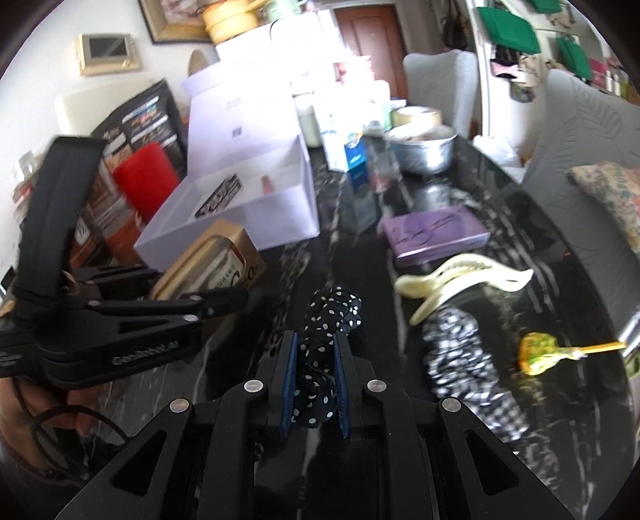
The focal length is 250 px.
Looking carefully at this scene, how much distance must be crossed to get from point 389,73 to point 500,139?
7.857ft

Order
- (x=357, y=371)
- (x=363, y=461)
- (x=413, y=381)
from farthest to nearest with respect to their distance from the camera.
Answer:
1. (x=413, y=381)
2. (x=363, y=461)
3. (x=357, y=371)

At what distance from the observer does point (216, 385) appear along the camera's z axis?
163mm

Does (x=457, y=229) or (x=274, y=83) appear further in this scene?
(x=274, y=83)

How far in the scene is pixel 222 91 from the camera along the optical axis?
0.40m

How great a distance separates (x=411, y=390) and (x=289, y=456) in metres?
0.08

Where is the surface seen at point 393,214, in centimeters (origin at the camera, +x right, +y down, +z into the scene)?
(8.4, -6.3, 24.9)

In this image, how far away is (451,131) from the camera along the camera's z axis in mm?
251

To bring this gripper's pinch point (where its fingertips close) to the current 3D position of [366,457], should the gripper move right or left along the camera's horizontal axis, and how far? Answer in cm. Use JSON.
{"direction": "right", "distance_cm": 2.8}

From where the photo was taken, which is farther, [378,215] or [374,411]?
[378,215]

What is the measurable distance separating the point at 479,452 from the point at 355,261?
182 millimetres

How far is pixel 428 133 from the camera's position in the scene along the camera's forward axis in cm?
29.0

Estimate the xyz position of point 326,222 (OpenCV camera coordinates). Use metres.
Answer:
(0.013, -0.056, 0.267)

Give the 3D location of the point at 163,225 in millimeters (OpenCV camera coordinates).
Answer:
(-223, -71, 311)

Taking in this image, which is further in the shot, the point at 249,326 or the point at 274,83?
the point at 274,83

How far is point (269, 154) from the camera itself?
0.39m

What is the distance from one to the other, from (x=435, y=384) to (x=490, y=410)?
3.7 cm

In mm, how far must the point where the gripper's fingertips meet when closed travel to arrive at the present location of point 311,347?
17

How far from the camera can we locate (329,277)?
0.21 metres

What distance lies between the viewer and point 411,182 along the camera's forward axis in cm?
28.6

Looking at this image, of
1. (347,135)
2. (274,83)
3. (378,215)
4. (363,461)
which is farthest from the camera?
(274,83)

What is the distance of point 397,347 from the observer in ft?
0.50

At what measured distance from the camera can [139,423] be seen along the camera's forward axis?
0.15 meters

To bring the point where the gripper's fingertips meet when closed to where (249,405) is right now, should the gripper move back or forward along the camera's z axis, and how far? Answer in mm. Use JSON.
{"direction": "back", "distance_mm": 61}

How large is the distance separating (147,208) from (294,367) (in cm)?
38.7

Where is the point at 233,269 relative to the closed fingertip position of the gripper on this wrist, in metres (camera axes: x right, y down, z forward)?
(-0.060, -0.039, 0.041)

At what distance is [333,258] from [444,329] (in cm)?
12.7
